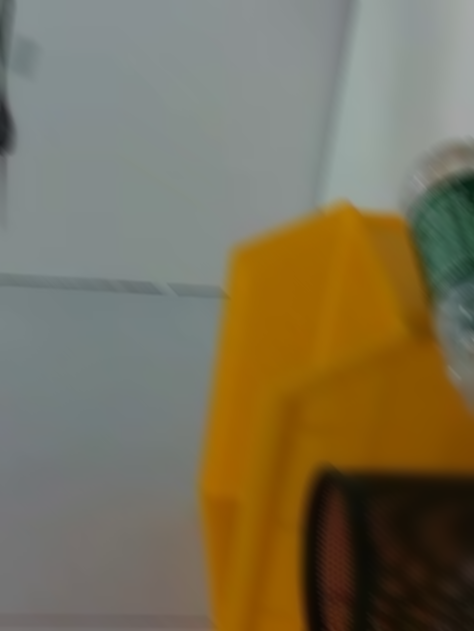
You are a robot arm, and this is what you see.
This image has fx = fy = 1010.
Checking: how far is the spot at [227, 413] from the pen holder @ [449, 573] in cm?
25.9 centimeters
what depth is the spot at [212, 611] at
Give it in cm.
57.0 centimeters
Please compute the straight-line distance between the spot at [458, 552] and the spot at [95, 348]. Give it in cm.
47.9 centimeters
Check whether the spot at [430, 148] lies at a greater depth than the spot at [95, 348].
No
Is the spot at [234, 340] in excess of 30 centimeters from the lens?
Yes
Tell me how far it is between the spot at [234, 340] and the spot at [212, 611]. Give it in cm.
15.5 centimeters
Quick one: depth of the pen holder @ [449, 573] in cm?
37.3 centimeters
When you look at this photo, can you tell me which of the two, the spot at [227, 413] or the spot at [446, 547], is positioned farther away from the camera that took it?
The spot at [227, 413]
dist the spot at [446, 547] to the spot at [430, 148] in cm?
30.6 centimeters
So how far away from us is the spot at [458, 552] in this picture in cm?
37.7 centimeters
